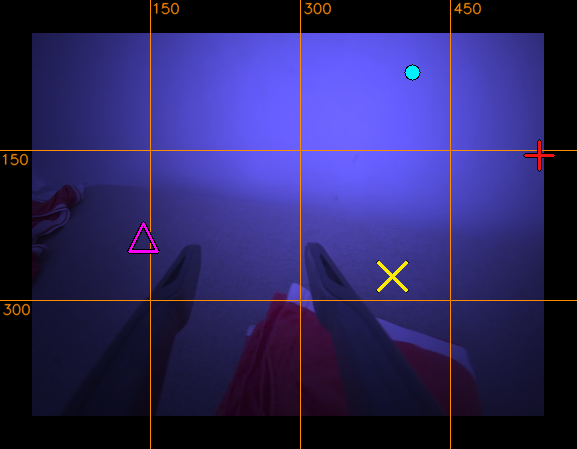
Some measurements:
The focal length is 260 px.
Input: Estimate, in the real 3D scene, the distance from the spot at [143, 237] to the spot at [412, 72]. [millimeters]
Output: 418 mm
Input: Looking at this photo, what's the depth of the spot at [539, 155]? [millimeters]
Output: 368 mm
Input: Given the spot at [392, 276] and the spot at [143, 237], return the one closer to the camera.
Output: the spot at [392, 276]
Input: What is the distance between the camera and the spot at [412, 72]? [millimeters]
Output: 357 mm
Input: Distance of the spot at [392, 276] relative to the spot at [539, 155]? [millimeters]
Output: 286 mm
